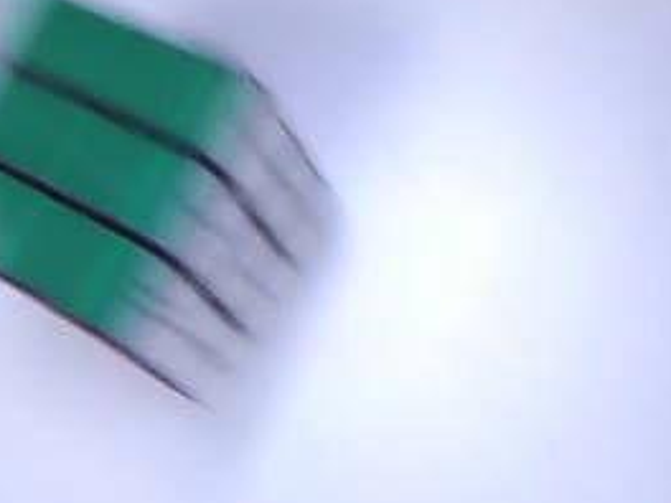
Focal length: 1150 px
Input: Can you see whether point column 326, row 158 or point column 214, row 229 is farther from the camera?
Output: Point column 326, row 158.
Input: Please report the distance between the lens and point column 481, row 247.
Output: 247 millimetres.
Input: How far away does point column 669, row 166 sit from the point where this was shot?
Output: 242 millimetres.
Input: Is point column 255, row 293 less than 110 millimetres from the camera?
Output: No.
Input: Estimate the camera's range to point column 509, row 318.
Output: 242 millimetres.
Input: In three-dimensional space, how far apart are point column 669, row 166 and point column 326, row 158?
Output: 70 millimetres.
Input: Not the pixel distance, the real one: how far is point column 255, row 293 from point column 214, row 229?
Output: 36 millimetres.
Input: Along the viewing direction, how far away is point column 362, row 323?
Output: 248 millimetres.
